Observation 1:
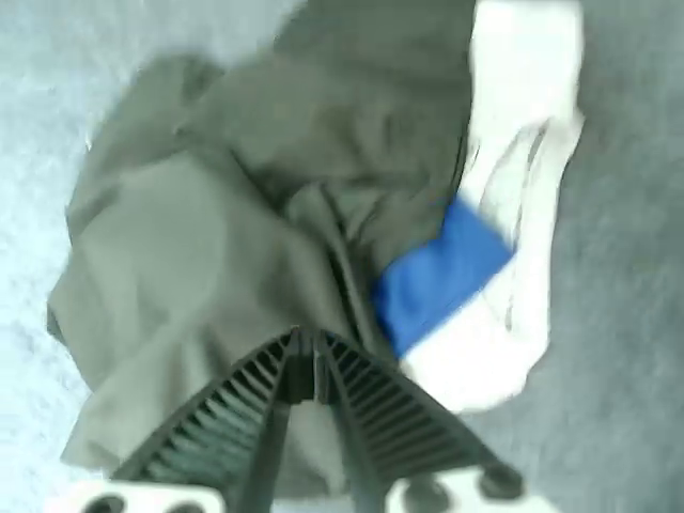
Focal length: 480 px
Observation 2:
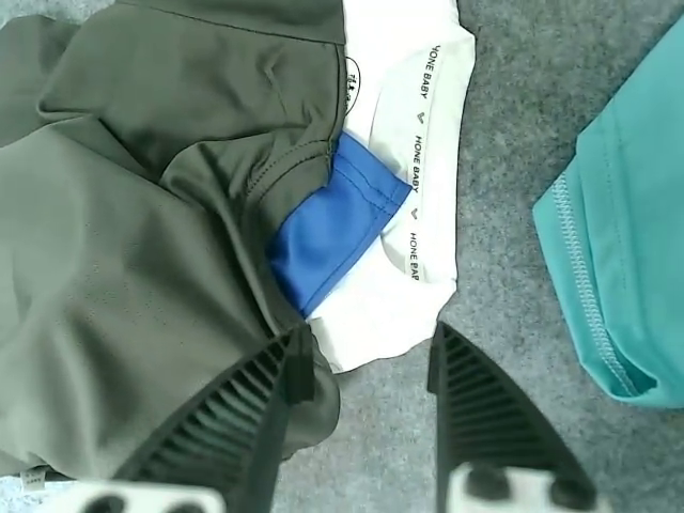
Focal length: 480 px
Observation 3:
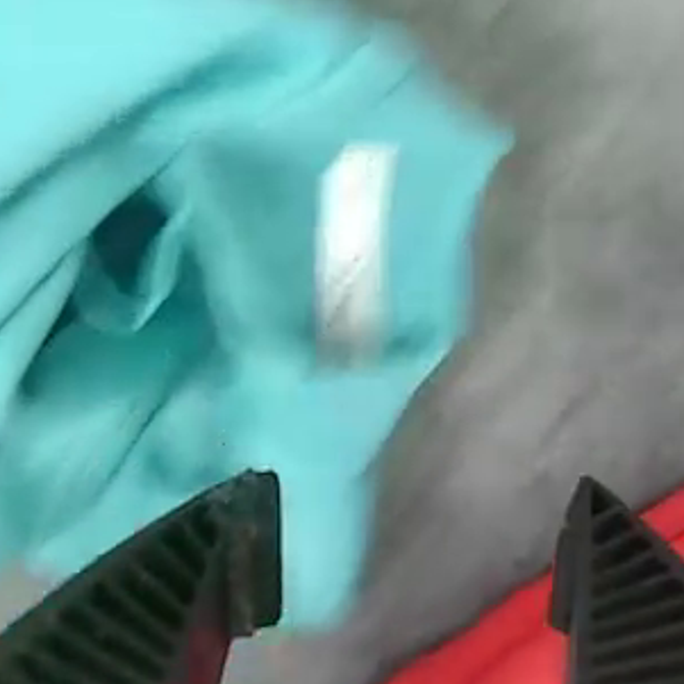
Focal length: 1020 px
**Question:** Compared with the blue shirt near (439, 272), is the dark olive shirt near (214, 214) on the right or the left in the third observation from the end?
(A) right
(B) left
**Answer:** (B) left

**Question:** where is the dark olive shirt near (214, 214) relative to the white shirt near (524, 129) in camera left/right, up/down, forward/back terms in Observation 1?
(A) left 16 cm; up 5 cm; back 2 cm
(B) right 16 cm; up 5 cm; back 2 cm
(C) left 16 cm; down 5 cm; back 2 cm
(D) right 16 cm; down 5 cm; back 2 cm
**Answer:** (C) left 16 cm; down 5 cm; back 2 cm

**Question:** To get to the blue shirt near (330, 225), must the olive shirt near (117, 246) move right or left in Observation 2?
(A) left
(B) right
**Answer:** (B) right

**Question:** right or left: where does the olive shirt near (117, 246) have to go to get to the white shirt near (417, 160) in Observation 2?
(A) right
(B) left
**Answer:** (A) right

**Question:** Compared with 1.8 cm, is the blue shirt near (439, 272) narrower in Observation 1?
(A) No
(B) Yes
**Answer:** (A) No

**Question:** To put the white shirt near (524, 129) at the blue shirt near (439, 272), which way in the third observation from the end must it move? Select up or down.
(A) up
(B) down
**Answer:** (B) down

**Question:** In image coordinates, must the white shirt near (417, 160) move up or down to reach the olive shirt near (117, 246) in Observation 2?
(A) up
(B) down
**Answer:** (B) down

